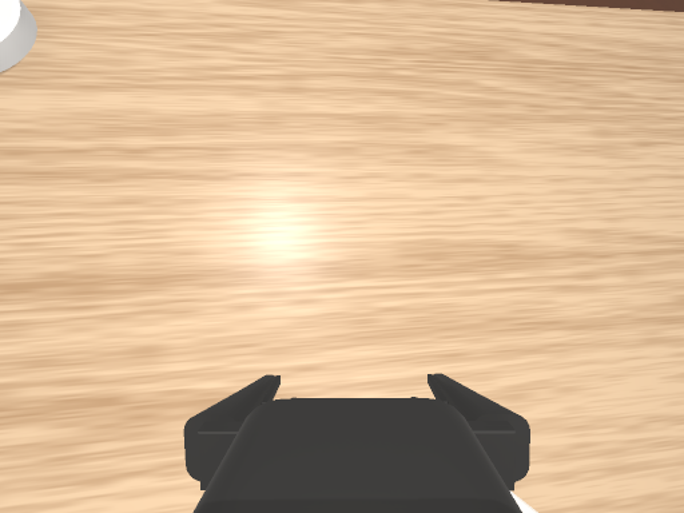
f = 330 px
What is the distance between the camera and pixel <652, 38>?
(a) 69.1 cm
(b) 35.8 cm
(b)

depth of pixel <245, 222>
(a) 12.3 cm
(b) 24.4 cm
(b)

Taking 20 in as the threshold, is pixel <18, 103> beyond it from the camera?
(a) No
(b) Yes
(a)

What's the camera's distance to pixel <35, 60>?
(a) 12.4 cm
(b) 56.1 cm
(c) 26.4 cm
(c)

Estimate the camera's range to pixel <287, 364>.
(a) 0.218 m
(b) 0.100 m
(a)

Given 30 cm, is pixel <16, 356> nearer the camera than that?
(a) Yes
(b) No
(a)

